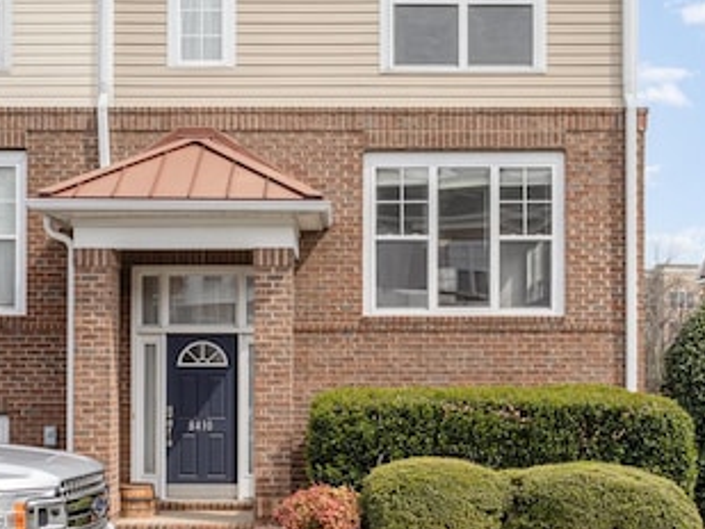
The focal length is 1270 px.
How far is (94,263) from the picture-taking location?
13.5 meters

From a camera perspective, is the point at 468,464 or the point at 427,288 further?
the point at 427,288

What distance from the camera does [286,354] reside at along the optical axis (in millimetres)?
13771

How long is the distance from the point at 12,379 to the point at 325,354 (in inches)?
142

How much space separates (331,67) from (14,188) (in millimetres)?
3993

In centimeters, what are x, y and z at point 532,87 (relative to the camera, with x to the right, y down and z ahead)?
(214, -210, 1499)

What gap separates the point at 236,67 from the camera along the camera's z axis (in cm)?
1493

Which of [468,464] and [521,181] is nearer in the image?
[468,464]

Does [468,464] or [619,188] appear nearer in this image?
[468,464]

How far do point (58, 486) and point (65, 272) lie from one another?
702cm

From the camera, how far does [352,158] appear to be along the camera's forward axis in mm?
14888

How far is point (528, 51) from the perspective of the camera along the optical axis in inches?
593

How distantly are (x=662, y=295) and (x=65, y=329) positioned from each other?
3526 centimetres

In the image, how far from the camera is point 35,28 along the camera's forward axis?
14809 millimetres

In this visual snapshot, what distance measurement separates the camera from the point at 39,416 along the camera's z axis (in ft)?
48.2

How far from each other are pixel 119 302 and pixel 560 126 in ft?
18.1

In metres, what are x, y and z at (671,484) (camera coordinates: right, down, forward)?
(3.13, 2.15, 12.67)

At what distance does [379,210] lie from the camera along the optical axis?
49.3ft

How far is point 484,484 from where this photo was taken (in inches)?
488

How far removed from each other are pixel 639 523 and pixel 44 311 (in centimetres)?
699

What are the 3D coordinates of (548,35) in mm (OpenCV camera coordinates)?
(2340, -2732, 15013)
